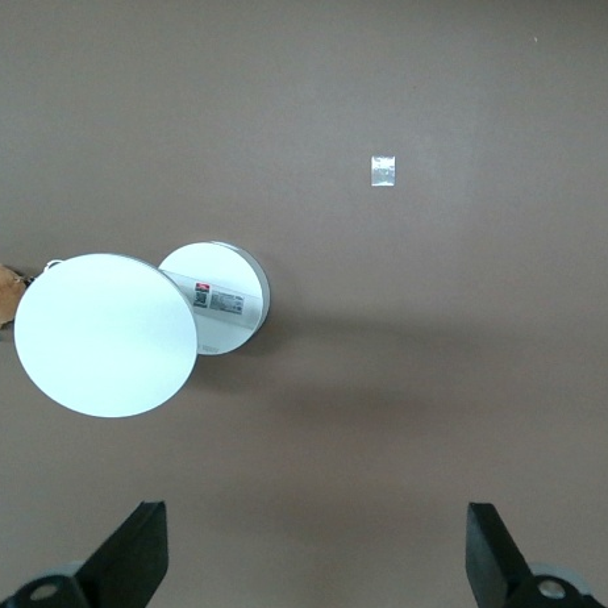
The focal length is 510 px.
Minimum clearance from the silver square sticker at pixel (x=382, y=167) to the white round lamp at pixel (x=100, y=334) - 14 cm
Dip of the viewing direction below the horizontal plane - 79 degrees
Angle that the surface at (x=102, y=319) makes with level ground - 7 degrees
